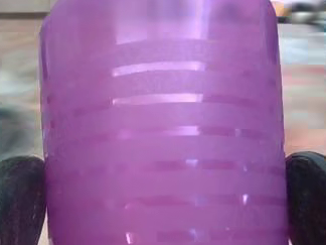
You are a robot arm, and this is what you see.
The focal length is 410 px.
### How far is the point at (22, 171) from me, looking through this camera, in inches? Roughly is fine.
3 inches

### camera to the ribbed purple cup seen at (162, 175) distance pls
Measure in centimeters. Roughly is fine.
8 centimeters

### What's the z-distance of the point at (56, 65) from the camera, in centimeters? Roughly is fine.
10 centimeters

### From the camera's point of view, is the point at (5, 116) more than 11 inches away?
yes

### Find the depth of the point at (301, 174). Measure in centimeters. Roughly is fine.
9 centimeters

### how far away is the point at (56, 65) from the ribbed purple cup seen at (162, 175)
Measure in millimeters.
37 millimeters

